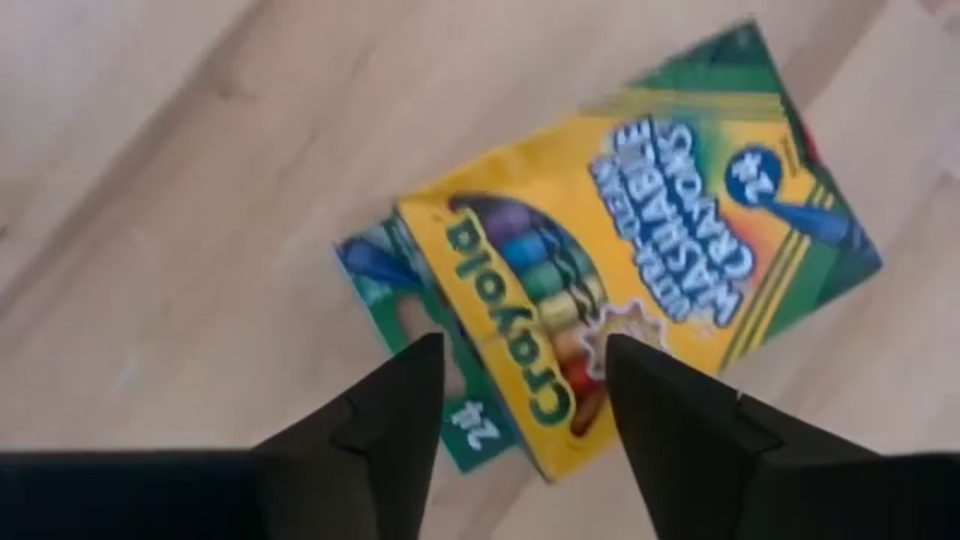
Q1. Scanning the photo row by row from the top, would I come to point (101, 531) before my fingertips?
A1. No.

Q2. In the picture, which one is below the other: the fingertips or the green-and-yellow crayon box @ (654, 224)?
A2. The fingertips.

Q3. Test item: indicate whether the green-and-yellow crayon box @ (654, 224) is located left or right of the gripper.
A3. Right.

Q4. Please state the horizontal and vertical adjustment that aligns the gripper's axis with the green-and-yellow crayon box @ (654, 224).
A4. 2.9 centimetres to the right, 2.8 centimetres up.

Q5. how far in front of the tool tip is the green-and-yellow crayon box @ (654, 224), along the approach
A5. Roughly 1.3 centimetres.

